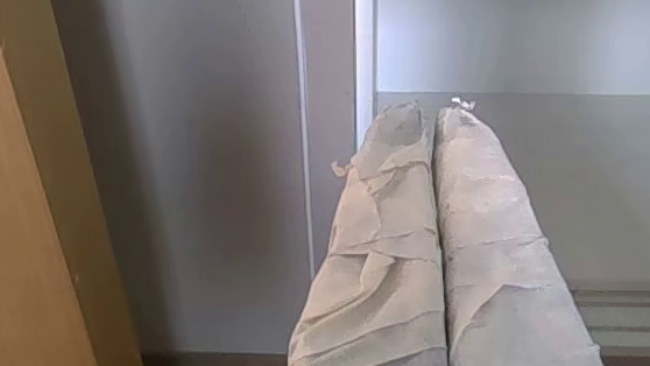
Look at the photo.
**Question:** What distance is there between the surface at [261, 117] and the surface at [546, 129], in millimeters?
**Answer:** 703

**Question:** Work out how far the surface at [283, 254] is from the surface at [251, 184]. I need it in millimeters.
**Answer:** 97

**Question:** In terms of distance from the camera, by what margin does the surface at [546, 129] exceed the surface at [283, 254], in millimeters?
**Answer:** 448

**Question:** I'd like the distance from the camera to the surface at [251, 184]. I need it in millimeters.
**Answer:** 736

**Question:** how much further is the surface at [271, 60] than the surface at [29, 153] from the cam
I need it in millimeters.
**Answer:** 334

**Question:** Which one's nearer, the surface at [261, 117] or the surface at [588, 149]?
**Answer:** surface at [261, 117]

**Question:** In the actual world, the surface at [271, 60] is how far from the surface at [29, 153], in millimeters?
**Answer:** 355

